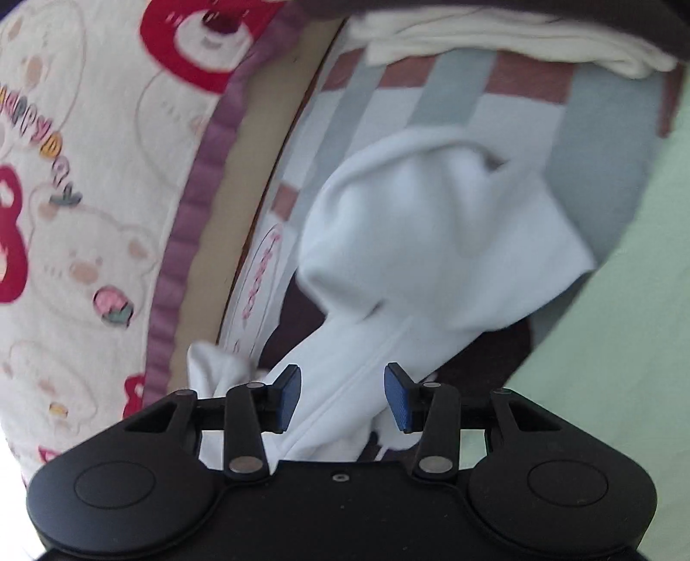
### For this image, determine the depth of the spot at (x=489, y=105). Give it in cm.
17.9

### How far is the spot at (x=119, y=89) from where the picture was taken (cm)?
26.2

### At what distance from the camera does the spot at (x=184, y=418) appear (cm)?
7.3

